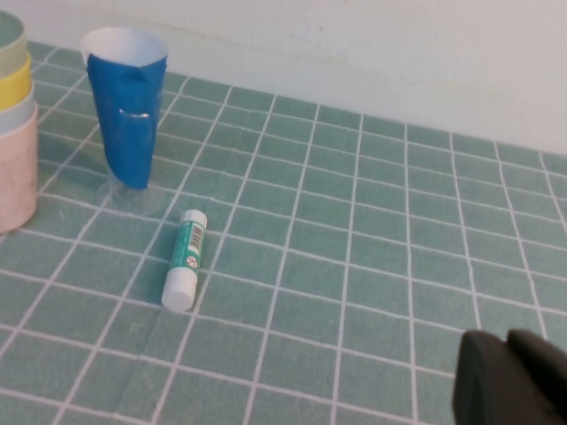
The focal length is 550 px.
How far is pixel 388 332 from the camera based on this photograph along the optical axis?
1.248 ft

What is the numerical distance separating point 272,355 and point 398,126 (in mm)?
341

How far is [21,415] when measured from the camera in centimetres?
29.1

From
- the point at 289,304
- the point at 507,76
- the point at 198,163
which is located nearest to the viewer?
the point at 289,304

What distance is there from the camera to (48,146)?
18.53 inches

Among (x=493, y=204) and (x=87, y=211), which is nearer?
(x=87, y=211)

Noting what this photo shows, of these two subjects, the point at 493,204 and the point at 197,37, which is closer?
the point at 493,204

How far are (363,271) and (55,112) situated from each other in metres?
0.32

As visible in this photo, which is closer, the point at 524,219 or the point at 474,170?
the point at 524,219

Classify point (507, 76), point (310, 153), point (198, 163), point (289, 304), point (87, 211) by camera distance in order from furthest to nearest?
point (507, 76) > point (310, 153) > point (198, 163) > point (87, 211) > point (289, 304)

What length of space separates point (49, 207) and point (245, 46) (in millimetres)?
275

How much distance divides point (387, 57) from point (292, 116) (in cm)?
11.4

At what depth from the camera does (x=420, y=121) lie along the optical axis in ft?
2.01

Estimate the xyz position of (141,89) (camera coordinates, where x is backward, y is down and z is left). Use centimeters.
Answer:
(-35.7, -7.9, 9.1)

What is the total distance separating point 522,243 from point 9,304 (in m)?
0.40

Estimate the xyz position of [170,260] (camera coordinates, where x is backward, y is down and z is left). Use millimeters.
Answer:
(-392, 34, 80)

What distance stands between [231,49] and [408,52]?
18.4 centimetres

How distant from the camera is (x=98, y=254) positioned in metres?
0.39

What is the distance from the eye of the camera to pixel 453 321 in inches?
15.73

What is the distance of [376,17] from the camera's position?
550 millimetres

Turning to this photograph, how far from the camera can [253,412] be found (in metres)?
0.32

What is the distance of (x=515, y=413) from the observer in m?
0.08

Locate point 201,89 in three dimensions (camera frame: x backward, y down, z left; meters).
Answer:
(-0.589, -0.131, 0.088)
